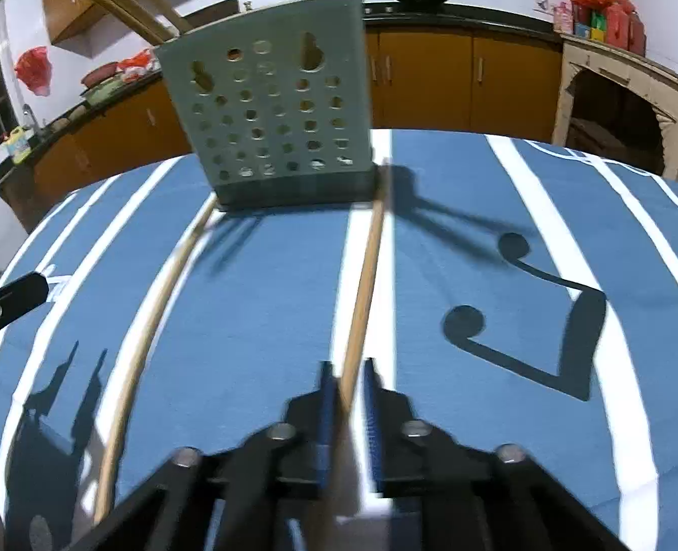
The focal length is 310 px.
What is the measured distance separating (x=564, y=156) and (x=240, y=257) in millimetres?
338

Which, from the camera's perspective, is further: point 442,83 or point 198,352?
point 442,83

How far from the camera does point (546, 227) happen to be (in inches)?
7.16

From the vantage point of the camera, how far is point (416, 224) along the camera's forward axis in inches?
7.68

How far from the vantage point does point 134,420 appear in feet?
0.401

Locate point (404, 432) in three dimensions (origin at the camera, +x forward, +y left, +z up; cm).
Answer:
(7.4, -1.7, -4.2)

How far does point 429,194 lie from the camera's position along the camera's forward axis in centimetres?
21.8

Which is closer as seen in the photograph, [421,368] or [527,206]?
[421,368]

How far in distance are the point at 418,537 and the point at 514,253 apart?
16.1cm

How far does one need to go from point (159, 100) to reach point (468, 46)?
145.0 centimetres

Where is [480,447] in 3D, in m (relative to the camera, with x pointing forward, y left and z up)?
(0.100, -0.056, -0.067)

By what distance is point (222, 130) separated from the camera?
0.186m

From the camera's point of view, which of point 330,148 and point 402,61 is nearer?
point 330,148

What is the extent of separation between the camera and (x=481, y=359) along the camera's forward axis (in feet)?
0.414

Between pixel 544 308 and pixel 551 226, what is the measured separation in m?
0.080

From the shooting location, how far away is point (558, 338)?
12.5cm

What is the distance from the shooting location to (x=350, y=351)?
138 mm

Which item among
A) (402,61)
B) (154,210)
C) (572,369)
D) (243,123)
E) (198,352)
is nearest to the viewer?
(572,369)

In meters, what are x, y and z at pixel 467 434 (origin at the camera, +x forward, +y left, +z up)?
(0.105, -0.051, -0.063)

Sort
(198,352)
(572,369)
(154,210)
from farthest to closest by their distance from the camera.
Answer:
(154,210)
(198,352)
(572,369)

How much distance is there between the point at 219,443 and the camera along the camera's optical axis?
0.113 metres

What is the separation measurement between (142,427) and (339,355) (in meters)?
0.109
